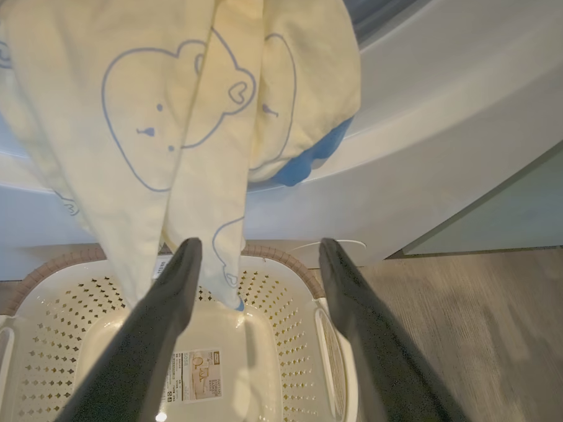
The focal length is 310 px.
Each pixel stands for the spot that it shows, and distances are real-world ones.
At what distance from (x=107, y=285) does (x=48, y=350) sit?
0.082 m

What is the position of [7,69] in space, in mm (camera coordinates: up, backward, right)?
(66, -125, -126)

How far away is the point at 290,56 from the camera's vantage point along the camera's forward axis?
142 mm

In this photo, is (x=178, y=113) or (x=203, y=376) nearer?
(x=178, y=113)

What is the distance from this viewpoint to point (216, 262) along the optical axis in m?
0.195

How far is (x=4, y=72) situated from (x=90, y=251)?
191mm

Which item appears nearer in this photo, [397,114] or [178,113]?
[178,113]

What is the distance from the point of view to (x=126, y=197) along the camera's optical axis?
0.158m

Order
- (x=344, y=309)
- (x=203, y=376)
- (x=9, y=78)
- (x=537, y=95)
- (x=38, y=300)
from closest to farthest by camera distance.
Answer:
(x=344, y=309) → (x=9, y=78) → (x=537, y=95) → (x=38, y=300) → (x=203, y=376)

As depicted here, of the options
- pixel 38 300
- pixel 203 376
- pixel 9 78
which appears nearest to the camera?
pixel 9 78

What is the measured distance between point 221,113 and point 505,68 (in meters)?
0.156

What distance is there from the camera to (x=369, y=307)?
0.075 meters

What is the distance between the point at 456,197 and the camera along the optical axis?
0.954ft

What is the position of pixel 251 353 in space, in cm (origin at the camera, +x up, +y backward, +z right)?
(-18.7, -39.7, -4.0)

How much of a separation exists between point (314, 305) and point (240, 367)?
6.06 inches

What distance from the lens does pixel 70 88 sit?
0.420 feet

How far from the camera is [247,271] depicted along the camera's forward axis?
0.348 m

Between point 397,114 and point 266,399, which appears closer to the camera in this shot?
point 397,114

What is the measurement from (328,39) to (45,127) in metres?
0.144

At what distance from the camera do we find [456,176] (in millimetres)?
252

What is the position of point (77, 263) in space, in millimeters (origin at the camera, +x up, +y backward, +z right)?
(-50, -271, -192)

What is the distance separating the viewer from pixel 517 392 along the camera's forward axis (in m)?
0.470

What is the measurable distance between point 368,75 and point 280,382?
0.354m
